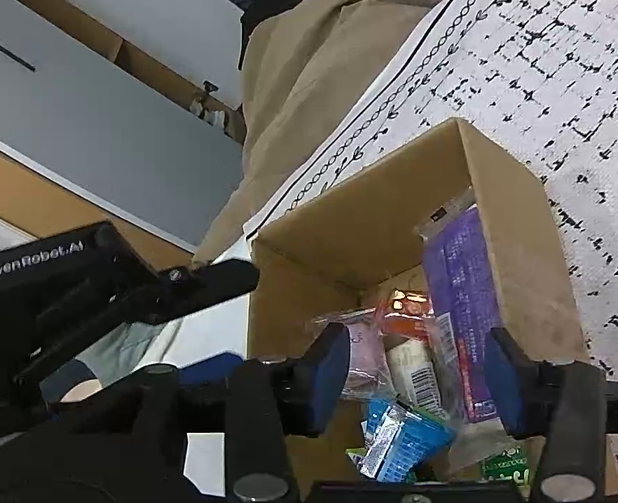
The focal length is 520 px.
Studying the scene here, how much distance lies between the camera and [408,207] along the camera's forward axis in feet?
0.959

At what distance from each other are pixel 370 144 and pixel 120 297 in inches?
12.34

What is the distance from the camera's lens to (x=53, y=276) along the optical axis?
0.537 ft

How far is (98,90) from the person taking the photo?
1269 millimetres

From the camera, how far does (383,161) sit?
26.7cm

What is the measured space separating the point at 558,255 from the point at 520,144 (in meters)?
0.112

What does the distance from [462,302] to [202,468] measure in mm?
357

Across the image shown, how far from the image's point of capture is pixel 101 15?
1.603 metres

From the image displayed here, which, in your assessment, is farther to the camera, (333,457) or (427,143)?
(333,457)

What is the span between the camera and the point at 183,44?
1740 millimetres

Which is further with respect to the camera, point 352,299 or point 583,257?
point 352,299

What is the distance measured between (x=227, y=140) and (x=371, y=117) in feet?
4.088

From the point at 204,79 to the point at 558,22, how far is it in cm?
168.5

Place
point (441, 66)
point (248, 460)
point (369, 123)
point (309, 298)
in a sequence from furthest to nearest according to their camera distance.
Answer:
point (369, 123), point (441, 66), point (309, 298), point (248, 460)

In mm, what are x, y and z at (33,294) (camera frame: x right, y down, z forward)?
(-96, 16, 163)

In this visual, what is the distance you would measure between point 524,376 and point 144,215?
103.3cm

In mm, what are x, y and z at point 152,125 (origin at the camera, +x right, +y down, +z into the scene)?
(-436, -327, 1350)

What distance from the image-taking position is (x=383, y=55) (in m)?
0.623

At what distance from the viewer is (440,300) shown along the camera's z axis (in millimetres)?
250

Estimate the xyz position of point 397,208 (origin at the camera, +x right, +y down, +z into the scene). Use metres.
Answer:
(0.050, -0.024, 0.294)

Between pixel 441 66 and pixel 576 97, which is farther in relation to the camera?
pixel 441 66

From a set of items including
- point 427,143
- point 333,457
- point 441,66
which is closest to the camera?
point 427,143

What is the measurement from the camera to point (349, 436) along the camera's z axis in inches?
12.10
